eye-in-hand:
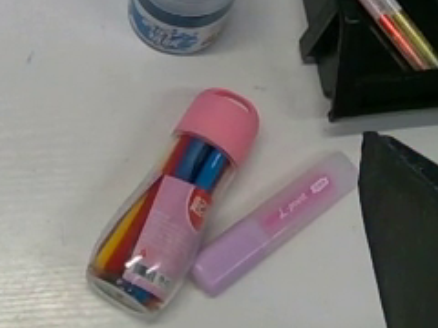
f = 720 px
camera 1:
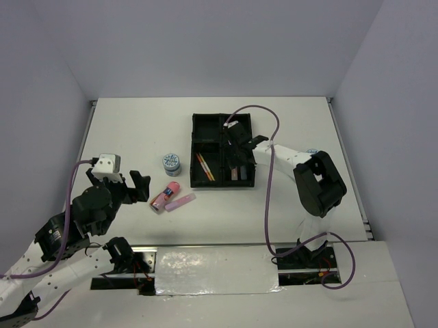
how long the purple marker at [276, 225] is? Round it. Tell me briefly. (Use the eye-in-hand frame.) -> End to end, the purple marker at [276, 225] spans about 12 centimetres.
